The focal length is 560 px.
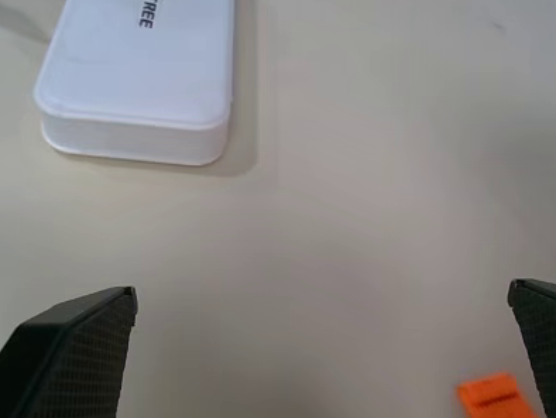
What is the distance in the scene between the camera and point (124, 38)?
0.25m

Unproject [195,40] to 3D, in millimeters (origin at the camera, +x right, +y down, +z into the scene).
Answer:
(-38, -77, 262)

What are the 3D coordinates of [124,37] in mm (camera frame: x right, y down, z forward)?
(-68, -76, 253)

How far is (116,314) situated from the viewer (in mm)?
93

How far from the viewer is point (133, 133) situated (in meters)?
0.23

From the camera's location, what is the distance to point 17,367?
65mm

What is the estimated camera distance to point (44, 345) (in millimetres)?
69

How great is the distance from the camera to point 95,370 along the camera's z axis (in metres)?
0.08

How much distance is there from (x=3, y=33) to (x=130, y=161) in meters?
0.11

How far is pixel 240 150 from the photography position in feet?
0.90

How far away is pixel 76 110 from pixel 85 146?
0.02 metres

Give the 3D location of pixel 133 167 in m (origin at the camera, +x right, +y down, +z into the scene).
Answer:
(-0.065, -0.018, 0.253)

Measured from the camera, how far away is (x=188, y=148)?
0.788 feet

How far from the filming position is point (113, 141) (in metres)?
0.23
